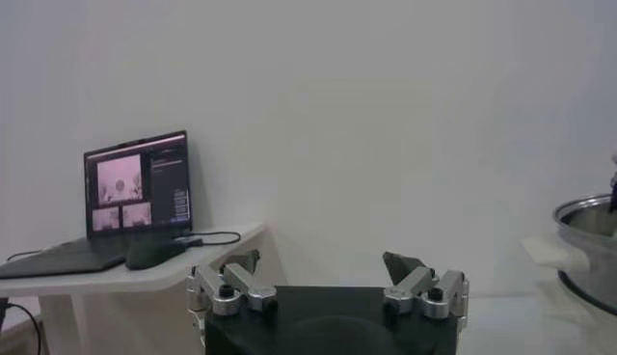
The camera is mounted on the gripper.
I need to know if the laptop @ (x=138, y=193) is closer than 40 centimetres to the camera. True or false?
false
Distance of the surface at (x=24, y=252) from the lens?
approximately 105.8 centimetres
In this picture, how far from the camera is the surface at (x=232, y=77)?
approximately 79.5 centimetres
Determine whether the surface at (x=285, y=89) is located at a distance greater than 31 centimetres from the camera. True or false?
true
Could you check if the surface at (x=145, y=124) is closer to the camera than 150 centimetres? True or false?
true
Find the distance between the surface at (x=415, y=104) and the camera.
approximately 67.0 centimetres
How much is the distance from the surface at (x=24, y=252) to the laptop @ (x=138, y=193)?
approximately 57.0 centimetres
